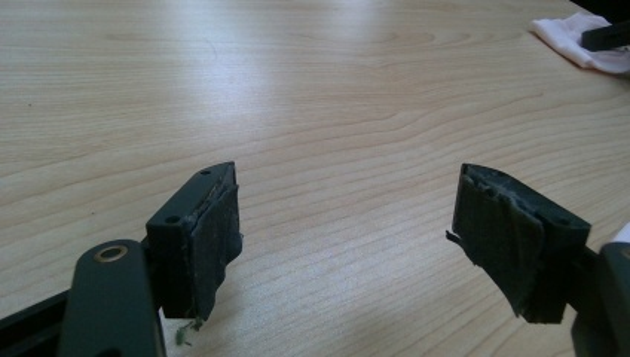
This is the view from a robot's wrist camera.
<question>Could you work out the distance between the surface at (63, 134) and the surface at (384, 143) in cm? Digits only.</question>
<answer>15.1</answer>
<question>The surface at (63, 134) — depth in cm? Digits only.</question>
<answer>13.5</answer>
<question>Looking at this photo, what's the depth of the surface at (541, 191) in cm? Digits only.</question>
<answer>18.2</answer>
<question>Please verify whether the lens is less than 29 centimeters from the surface at (69, 107).</question>
<answer>yes</answer>
<question>What's the straight distance from the surface at (121, 104) over to the surface at (69, 107) in cm? Digits only.</question>
<answer>2.1</answer>
<question>Say the depth of the surface at (529, 222). In cm, please. Digits only.</question>
<answer>6.8</answer>
<question>Tell me the distance from the camera to the surface at (110, 223). In cm, please. Digits only.</question>
<answer>11.5</answer>
<question>please estimate depth for the surface at (121, 104)
In cm, please. Digits only.</question>
<answer>15.3</answer>
